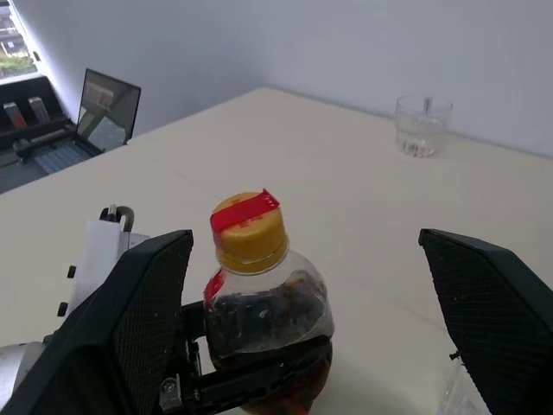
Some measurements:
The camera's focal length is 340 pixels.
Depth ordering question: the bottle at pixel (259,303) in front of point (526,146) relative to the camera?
Yes.
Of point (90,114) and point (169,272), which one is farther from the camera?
point (90,114)
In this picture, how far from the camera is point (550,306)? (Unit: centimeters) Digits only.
6.2
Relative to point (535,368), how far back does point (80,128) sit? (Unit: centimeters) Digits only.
91.5
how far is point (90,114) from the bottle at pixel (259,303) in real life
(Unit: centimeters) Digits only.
100.2
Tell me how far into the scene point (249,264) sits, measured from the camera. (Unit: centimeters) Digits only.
13.3
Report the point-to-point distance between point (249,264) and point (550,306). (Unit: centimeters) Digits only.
9.3
